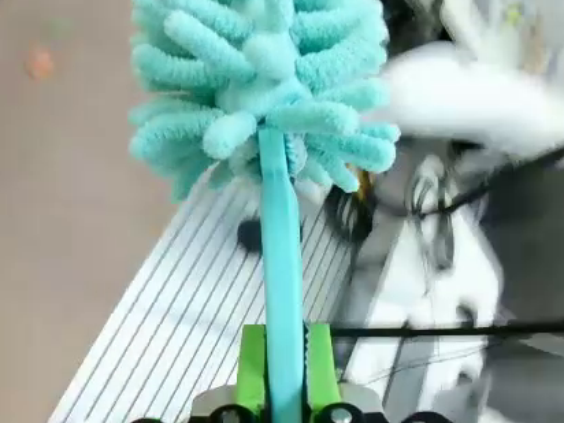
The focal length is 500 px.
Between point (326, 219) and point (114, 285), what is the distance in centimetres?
61.2

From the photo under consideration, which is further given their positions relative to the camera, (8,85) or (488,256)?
(488,256)

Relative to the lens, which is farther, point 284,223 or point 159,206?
point 159,206

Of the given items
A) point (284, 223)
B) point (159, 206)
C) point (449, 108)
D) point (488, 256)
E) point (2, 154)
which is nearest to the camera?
point (284, 223)

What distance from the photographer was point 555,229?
3031 mm

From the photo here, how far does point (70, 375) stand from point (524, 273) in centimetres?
311.7

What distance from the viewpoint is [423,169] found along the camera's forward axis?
1.25 m

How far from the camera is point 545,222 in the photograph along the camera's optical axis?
3116 millimetres

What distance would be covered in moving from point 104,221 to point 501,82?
61.5 centimetres

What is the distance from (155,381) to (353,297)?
0.51 m

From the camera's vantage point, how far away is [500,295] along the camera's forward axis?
4.946 ft

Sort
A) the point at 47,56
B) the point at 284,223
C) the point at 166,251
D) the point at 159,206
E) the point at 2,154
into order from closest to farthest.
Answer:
the point at 284,223
the point at 2,154
the point at 47,56
the point at 159,206
the point at 166,251

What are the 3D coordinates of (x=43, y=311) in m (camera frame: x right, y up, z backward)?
(-0.284, -0.119, -0.536)

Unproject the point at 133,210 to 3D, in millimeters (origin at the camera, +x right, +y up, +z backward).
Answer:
(-198, 2, -642)

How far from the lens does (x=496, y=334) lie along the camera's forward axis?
0.56m

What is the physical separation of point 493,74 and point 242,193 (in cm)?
51.4

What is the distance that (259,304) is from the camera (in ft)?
3.13

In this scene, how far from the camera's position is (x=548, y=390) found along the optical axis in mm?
2420

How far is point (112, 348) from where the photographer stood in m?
0.73

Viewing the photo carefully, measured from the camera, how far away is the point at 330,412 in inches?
4.10

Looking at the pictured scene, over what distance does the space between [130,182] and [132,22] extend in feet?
0.79

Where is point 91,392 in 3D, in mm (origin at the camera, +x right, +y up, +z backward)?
(-294, -282, -697)

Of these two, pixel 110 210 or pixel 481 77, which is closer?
pixel 110 210
